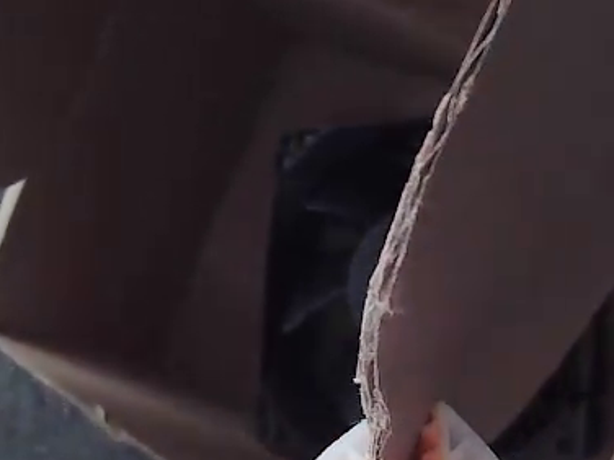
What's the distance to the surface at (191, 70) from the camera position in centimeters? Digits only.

29.0

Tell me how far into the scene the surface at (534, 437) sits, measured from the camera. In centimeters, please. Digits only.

24.6

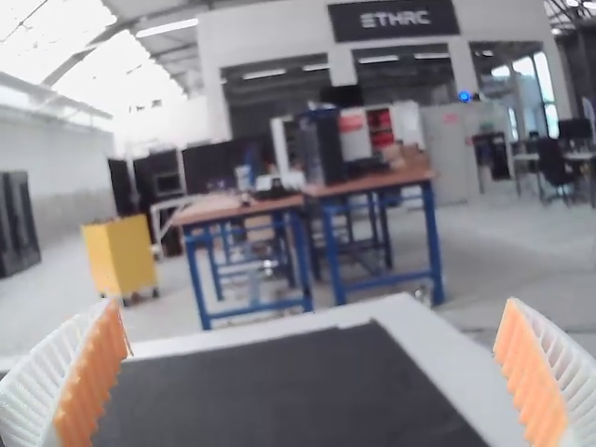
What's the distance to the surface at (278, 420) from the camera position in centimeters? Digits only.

67.0

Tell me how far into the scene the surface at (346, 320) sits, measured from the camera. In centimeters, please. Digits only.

107.3

